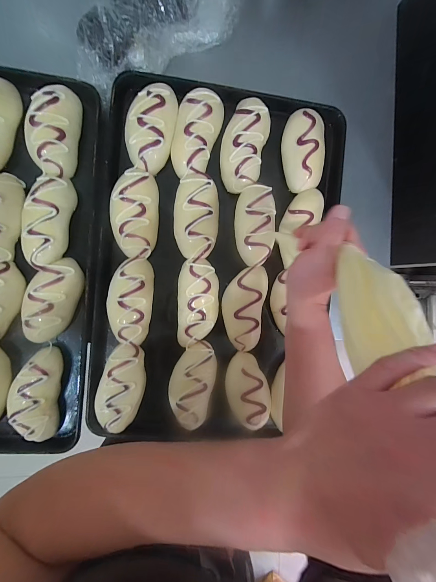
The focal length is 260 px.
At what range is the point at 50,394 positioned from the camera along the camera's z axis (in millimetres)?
424

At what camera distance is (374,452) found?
0.462 ft

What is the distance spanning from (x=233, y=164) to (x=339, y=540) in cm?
45.5

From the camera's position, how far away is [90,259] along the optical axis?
16.66 inches

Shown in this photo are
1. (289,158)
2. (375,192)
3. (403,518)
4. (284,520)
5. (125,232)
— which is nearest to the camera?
(403,518)

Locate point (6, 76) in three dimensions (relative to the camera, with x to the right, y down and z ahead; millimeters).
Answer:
(-326, -330, 407)

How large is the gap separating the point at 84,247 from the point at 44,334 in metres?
0.151

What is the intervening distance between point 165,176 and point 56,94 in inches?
7.48

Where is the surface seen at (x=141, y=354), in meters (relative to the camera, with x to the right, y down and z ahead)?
(-0.129, 0.106, 0.442)

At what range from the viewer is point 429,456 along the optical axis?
0.134 m

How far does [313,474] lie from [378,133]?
590mm

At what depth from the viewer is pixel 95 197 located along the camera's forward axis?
16.63 inches

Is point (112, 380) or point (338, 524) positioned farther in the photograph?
point (112, 380)

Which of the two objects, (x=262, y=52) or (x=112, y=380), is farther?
(x=262, y=52)

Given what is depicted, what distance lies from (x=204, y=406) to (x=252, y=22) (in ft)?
2.526

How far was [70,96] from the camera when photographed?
412 mm

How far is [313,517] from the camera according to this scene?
0.471ft

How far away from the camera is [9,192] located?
409mm

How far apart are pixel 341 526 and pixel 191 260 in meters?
0.368

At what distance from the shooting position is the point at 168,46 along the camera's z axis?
43.1 centimetres

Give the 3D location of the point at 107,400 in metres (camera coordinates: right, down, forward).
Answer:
(-0.176, 0.174, 0.421)

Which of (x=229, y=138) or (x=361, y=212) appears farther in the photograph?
(x=361, y=212)

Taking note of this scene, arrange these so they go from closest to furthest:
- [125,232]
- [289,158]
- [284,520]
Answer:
[284,520], [125,232], [289,158]
